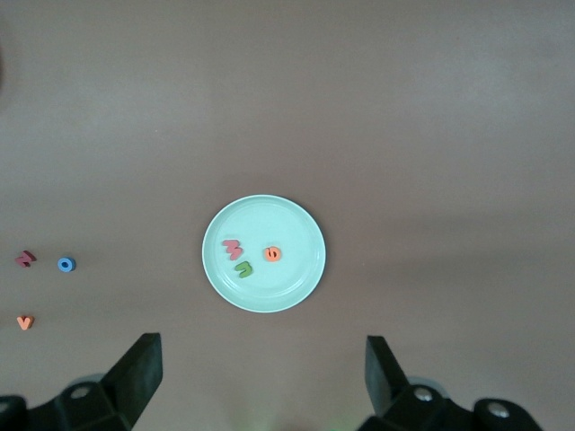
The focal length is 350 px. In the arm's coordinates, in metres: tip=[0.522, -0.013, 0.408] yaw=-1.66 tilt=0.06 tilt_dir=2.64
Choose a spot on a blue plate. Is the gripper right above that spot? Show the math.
Blue plate: pixel (262, 222)
Where the gripper would land: (286, 211)
Gap right in the image ≈ -0.040 m
Gap up in the image ≈ -0.019 m
Image right, in the arm's axes = (cos(yaw), sin(yaw)) = (cos(-1.66), sin(-1.66)) = (-0.089, -0.996)
Image up, in the arm's axes = (-sin(yaw), cos(yaw)) = (0.996, -0.089)
Move = gap right × image right + gap up × image up = -0.040 × (-0.089, -0.996) + (-0.019) × (0.996, -0.089) = (-0.015, 0.042) m
New position = tip + move = (0.522, -0.013) + (-0.015, 0.042) = (0.507, 0.029) m
Distance to move = √((-0.015)² + 0.042²) = 0.045 m
Lined up (within 0.02 m)? 0.045 ≥ 0.02, so no
